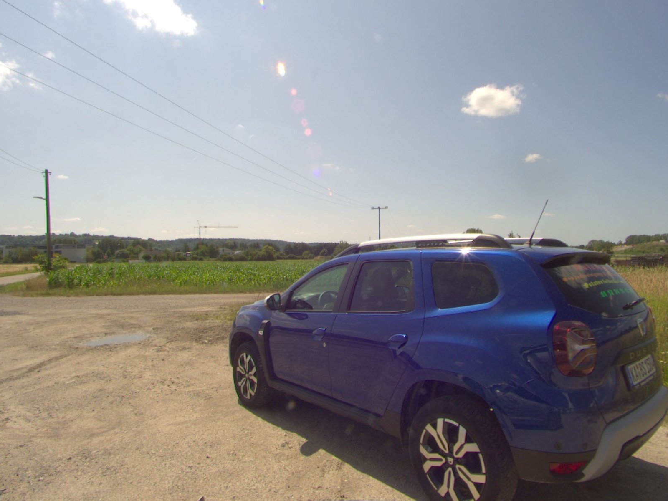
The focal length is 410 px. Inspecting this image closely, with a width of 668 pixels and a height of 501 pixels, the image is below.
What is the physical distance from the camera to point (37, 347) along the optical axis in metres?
7.38

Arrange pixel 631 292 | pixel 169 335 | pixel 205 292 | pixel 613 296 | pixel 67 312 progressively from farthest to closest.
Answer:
pixel 205 292 → pixel 67 312 → pixel 169 335 → pixel 631 292 → pixel 613 296

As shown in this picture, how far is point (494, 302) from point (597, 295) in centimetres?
58

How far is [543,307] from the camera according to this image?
2.16m

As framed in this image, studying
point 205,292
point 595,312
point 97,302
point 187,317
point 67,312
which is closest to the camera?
point 595,312

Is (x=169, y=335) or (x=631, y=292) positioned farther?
(x=169, y=335)

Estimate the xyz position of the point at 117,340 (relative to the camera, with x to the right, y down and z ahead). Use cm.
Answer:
(-426, 171, 824)

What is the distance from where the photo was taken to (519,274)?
2308 millimetres

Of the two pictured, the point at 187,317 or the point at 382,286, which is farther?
the point at 187,317

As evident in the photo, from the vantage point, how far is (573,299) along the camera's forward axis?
6.85 ft

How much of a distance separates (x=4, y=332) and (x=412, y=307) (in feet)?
31.5

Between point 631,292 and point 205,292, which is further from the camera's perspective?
point 205,292

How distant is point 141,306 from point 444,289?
12770 millimetres

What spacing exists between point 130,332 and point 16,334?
83.9 inches

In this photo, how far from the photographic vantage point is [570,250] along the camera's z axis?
9.00ft

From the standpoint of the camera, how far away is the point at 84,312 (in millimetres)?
12174

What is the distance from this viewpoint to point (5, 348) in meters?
7.40

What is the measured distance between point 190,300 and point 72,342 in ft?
23.0

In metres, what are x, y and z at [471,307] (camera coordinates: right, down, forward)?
(0.85, 0.34, 2.47)

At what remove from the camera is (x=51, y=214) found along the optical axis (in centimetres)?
3373

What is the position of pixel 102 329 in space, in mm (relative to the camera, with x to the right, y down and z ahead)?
(-5155, 1691, 9354)

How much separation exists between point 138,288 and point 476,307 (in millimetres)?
18014

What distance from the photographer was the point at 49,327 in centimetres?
948
